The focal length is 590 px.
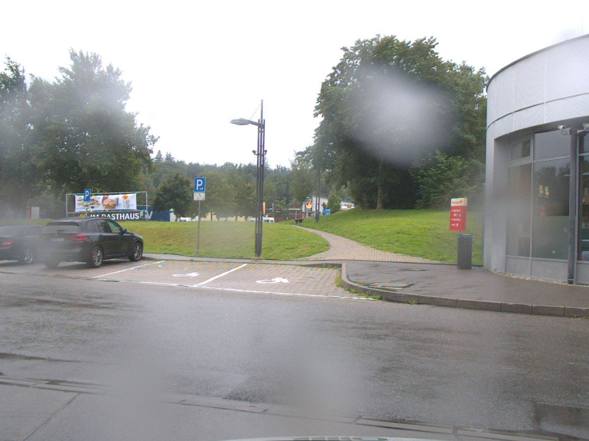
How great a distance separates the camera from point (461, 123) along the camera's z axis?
41898mm

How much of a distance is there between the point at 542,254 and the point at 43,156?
5381cm

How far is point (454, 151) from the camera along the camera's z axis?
42.6m

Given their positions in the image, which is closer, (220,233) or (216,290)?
(216,290)

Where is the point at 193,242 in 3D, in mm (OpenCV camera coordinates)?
(-4832, 1010, 28615)

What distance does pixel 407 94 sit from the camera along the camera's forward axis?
41.3 m

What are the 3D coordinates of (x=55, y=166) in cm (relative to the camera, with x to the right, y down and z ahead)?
(-2187, -470, 5484)

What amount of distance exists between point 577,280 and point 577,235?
3.34 ft

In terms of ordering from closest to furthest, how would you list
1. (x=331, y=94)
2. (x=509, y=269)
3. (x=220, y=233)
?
(x=509, y=269) < (x=220, y=233) < (x=331, y=94)

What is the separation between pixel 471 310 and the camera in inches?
400

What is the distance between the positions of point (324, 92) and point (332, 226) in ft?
34.5

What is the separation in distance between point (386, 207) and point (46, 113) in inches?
1181

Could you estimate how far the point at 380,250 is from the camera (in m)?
23.9

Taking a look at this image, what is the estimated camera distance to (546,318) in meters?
9.53

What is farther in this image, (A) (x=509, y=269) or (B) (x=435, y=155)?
(B) (x=435, y=155)

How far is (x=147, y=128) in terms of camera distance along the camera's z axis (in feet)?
181

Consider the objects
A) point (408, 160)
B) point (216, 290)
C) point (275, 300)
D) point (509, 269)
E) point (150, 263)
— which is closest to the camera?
point (275, 300)

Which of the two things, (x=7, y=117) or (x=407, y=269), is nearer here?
(x=407, y=269)

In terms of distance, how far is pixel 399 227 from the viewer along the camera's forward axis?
30.3 metres

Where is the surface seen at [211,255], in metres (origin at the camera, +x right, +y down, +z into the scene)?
(-3.36, 1.38, 24.18)

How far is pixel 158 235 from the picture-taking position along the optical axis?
30740mm

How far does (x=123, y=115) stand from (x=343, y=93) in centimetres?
2457

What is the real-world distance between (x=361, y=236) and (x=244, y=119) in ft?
34.5
